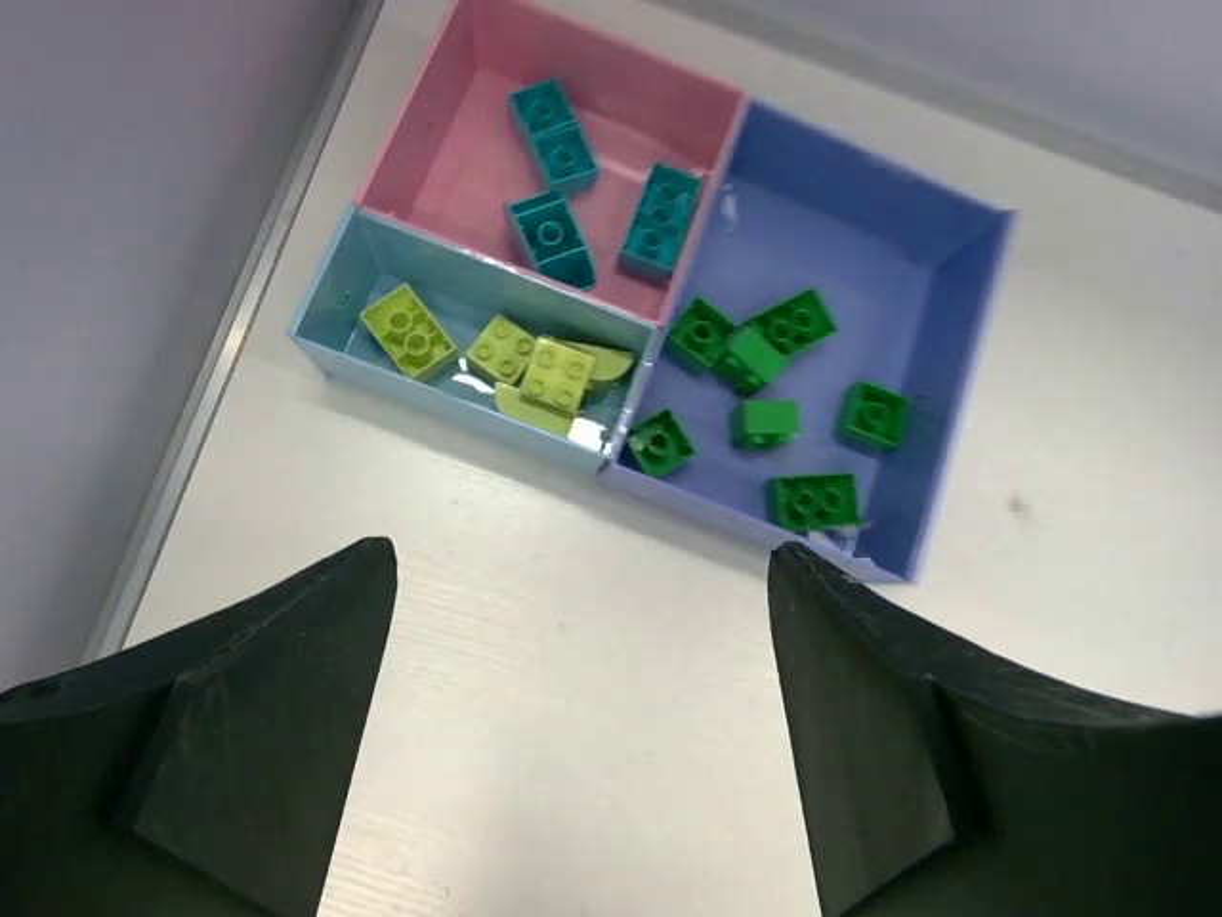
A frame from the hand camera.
Q: Sliding the yellow-green lego at pixel (x=413, y=339) toward the grey edge strip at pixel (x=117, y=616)? Push it right or left, as the camera sees it? Answer in JSON.
A: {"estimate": "left"}
Q: To remove the grey edge strip from the shot by discarding one half, left or right, which half goes? Answer in JSON.
A: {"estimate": "left"}
Q: Scanning the photo from top to bottom, which of the yellow-green lego at pixel (x=413, y=339) or the grey edge strip would you reach last? Answer in JSON.
A: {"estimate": "the grey edge strip"}
